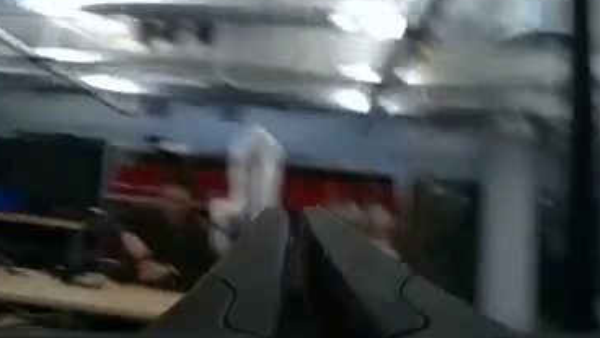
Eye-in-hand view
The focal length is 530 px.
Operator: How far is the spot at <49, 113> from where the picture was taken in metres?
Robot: 5.01 m
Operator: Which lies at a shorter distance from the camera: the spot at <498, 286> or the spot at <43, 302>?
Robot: the spot at <43, 302>
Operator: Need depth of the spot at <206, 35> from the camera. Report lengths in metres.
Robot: 4.49 m
